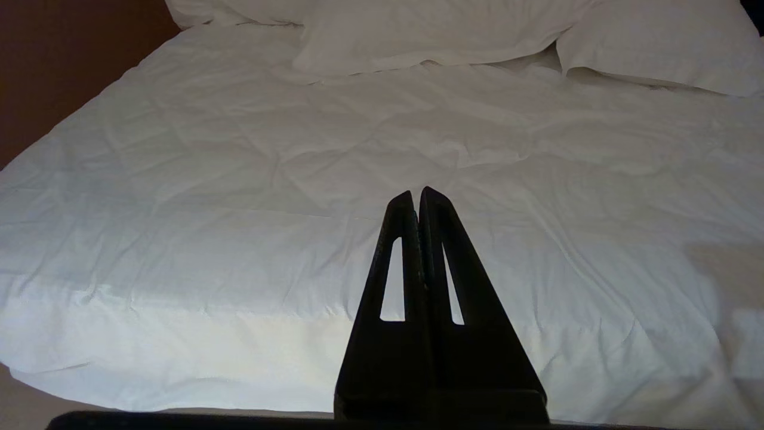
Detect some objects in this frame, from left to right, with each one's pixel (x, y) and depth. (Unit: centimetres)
white duvet: [203, 231]; 55.9 cm
white pillow: [341, 37]; 91.0 cm
white pillow: [713, 45]; 79.1 cm

